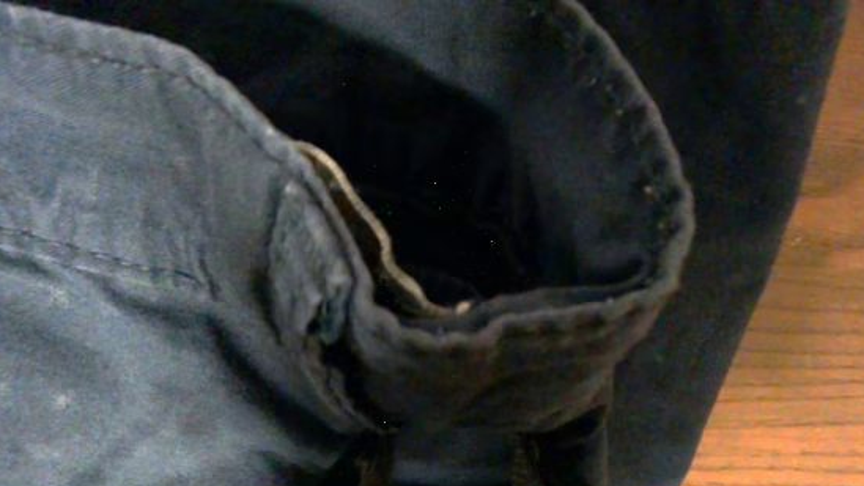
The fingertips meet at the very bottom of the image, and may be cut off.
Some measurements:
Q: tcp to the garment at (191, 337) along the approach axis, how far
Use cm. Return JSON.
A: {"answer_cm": 2.2}
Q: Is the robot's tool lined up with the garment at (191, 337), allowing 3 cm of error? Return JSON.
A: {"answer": false}
